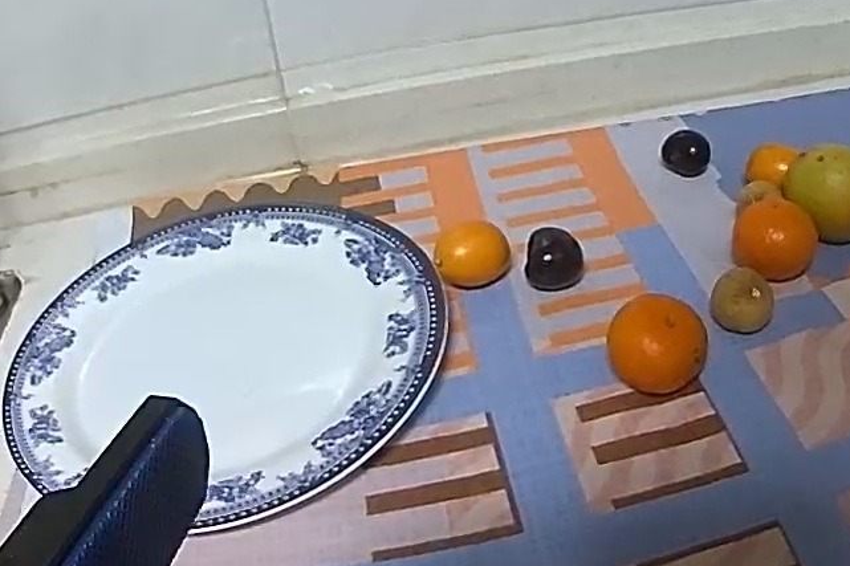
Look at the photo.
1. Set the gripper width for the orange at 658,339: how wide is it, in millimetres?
39 millimetres
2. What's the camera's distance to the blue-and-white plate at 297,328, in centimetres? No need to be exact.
37 centimetres
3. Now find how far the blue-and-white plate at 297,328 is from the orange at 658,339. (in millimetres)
170 millimetres
